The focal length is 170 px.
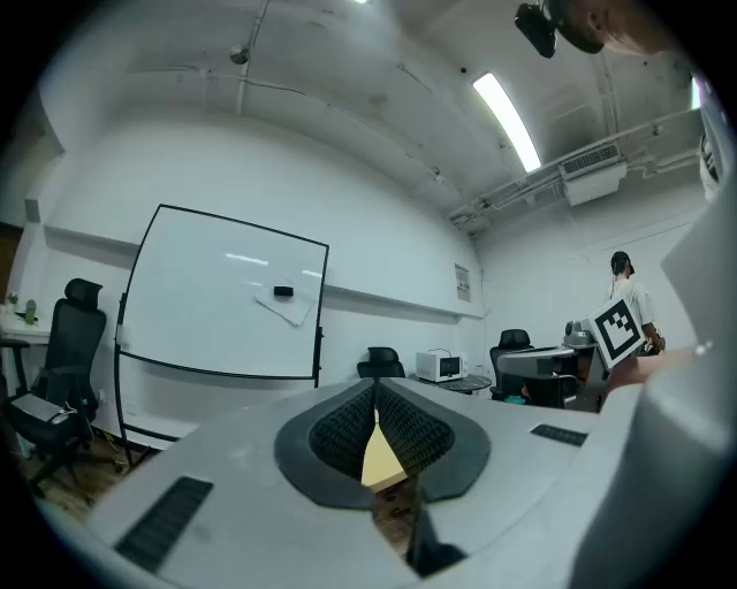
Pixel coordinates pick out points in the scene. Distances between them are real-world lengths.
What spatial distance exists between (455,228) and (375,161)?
1741 millimetres

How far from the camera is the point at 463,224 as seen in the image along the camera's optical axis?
2751mm

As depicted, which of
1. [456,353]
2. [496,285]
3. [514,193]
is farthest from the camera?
[496,285]

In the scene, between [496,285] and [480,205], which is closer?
[480,205]

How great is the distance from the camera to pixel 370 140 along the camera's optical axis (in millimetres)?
1531

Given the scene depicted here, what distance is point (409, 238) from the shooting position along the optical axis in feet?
6.340

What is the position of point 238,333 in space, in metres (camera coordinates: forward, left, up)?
(0.785, 0.702, -0.205)

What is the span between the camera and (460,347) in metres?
2.313

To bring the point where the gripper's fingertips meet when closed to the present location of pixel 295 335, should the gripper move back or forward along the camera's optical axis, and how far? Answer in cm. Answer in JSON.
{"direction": "forward", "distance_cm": 84.6}

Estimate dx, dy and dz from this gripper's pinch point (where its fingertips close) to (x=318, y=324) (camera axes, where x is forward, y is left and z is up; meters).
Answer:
(0.935, 0.334, -0.136)

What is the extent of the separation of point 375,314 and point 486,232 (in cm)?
285.2

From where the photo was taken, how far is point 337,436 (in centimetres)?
7.2

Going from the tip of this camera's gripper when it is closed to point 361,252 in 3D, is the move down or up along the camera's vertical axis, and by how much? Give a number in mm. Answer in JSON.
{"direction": "up", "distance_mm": 429}

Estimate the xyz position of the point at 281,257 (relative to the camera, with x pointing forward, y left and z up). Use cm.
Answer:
(98.3, 54.6, 23.1)

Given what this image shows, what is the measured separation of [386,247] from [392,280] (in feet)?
1.098

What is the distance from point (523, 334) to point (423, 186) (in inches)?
82.79

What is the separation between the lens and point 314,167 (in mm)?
1400

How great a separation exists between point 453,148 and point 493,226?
1741mm

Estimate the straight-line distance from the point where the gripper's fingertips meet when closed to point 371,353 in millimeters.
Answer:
1377

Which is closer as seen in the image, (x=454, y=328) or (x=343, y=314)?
(x=343, y=314)

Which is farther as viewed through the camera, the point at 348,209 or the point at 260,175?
the point at 348,209

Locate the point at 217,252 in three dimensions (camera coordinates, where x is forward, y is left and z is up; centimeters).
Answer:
(77.1, 86.0, 23.7)

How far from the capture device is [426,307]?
1.948 meters

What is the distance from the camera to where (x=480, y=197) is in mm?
1995

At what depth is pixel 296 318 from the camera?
0.977 meters

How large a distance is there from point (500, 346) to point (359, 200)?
2115 millimetres

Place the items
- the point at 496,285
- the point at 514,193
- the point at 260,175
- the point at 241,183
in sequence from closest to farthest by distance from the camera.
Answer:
the point at 241,183 < the point at 260,175 < the point at 514,193 < the point at 496,285
